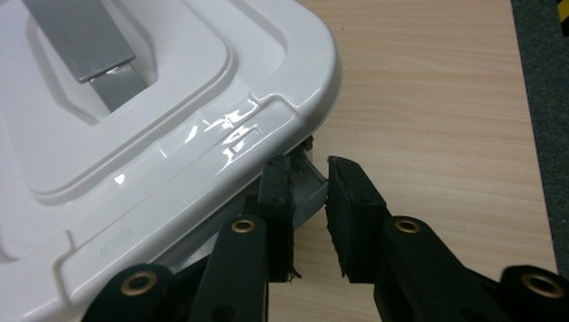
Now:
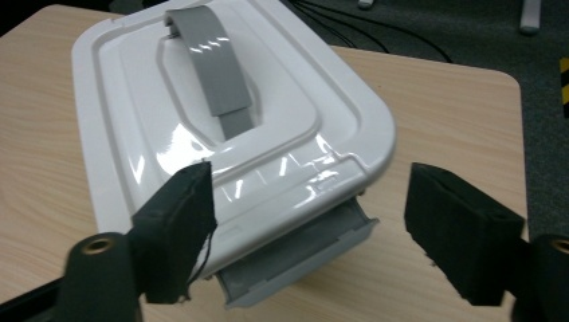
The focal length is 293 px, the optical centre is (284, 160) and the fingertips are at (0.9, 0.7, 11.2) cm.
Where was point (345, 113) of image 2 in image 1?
[267, 41]
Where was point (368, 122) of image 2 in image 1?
[296, 46]
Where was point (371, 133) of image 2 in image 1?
[301, 60]
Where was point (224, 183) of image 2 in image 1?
[115, 168]
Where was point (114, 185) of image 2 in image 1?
out of view
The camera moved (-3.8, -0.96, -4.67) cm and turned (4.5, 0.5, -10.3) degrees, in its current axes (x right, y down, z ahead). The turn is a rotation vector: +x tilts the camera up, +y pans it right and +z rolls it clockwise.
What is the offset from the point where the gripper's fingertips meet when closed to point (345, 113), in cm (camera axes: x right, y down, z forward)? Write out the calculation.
In image 1: (267, 41)
Lens distortion: small
Without the rotation = (267, 41) rotated by (-4.5, -0.5, 10.3) degrees = (284, 66)
Shift in x = 284 - 345 = -61 px
Pixels from centre = 284 - 284 = 0 px
Depth = (focal length · move right - pixels from centre · move ahead) / shift = (293 · (-3.8) - 0 · (-4.67)) / (-61) = (-1113.4 - 0) / (-61) = -1113.4 / (-61) = 18.3 cm
Right of the camera = (x - centre x) · depth / focal length = (345 - 284) · 18.3 / 293 = 3.8 cm
Down from the camera = (y - centre y) · depth / focal length = (113 - 160) · 18.3 / 293 = -2.9 cm
Offset = (right, down, depth) - fingertips = (3.8, -2.9, 18.3) - (0.9, 0.7, 11.2) = (2.9, -3.6, 7.1) cm
Between the fingers? no
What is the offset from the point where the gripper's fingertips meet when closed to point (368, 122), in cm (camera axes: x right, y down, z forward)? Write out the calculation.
In image 1: (296, 46)
Lens distortion: small
Without the rotation = (296, 46) rotated by (-4.5, -0.5, 10.3) degrees = (311, 75)
Shift in x = 311 - 368 = -57 px
Pixels from centre = 311 - 284 = 27 px
Depth = (focal length · move right - pixels from centre · move ahead) / shift = (293 · (-3.8) - 27 · (-4.67)) / (-57) = (-1113.4 - (-126.09)) / (-57) = -987.31 / (-57) = 17.3 cm
Right of the camera = (x - centre x) · depth / focal length = (368 - 284) · 17.3 / 293 = 5.0 cm
Down from the camera = (y - centre y) · depth / focal length = (122 - 160) · 17.3 / 293 = -2.2 cm
Offset = (right, down, depth) - fingertips = (5.0, -2.2, 17.3) - (0.9, 0.7, 11.2) = (4.1, -2.9, 6.1) cm
Between the fingers? no
